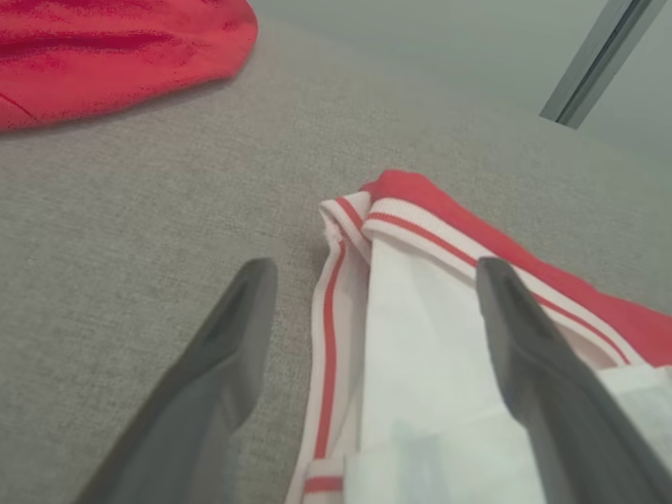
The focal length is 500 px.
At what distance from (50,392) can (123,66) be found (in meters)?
0.151

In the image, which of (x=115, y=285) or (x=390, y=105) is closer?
(x=115, y=285)

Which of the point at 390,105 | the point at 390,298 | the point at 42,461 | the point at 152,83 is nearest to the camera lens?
the point at 42,461

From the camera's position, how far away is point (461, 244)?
17.0 cm

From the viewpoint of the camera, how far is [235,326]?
87mm

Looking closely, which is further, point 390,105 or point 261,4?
point 261,4

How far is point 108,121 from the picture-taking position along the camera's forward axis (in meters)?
0.223

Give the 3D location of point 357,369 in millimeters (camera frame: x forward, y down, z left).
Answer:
(158, 36, -7)

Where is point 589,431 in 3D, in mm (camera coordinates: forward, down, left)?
(64, 24, -34)

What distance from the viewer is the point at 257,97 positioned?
27.2 cm

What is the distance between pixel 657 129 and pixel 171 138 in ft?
2.465

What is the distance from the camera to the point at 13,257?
16.6 centimetres

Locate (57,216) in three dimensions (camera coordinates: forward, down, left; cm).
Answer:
(18.1, -1.2, 9.5)

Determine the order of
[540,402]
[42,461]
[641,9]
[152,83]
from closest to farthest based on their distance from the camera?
[540,402] < [42,461] < [152,83] < [641,9]

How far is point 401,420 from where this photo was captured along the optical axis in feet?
0.447

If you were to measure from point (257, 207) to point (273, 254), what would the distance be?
0.084 feet

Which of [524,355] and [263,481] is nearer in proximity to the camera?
[524,355]

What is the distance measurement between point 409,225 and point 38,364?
11.6 centimetres

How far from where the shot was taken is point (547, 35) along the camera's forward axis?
642mm

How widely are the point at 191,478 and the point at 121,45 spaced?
0.723 ft

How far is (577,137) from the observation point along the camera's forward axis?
1.265ft

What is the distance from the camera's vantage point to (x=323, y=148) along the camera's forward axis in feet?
0.829

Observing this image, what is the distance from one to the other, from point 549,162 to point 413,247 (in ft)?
0.673
